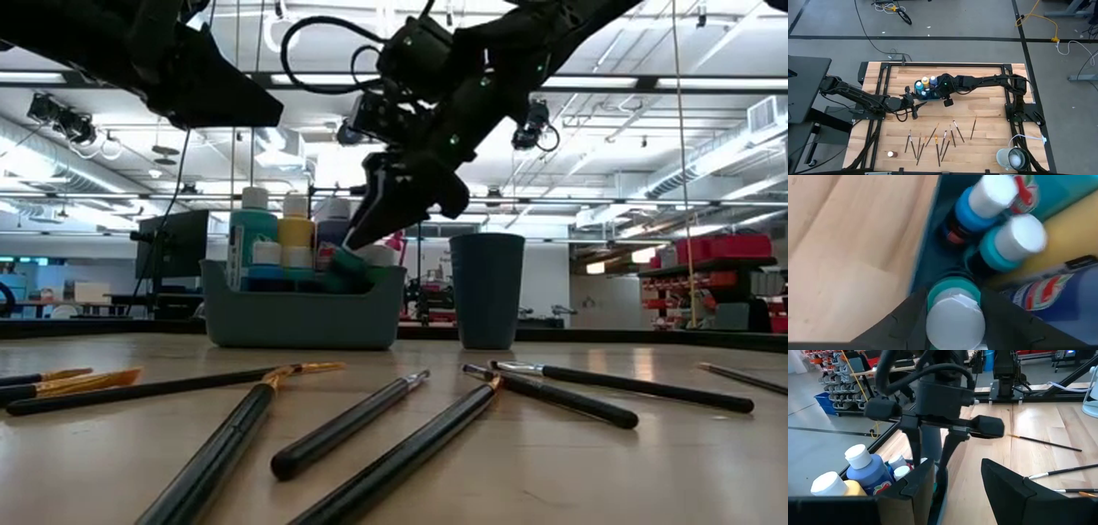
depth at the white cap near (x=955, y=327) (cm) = 9.4
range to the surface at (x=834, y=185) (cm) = 20.6
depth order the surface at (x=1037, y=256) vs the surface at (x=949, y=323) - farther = surface at (x=1037, y=256)
